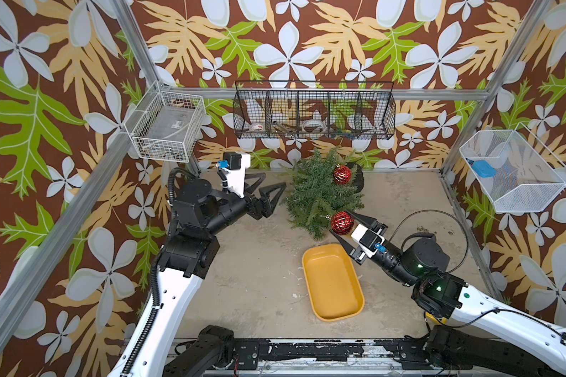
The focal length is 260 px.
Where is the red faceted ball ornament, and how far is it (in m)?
(342, 175), 0.725 m
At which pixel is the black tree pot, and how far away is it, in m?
(359, 177), 1.136 m
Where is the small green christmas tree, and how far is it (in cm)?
(323, 179), 75.2 cm
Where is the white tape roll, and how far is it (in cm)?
(311, 124), 100.5 cm
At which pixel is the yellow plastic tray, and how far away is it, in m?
(325, 267), 0.916 m
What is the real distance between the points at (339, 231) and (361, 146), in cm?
68.2
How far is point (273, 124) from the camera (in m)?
1.003
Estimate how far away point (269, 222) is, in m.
1.052
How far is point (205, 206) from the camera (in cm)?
46.2
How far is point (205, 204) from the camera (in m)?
0.458
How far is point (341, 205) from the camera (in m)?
0.810
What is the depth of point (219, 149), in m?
1.179
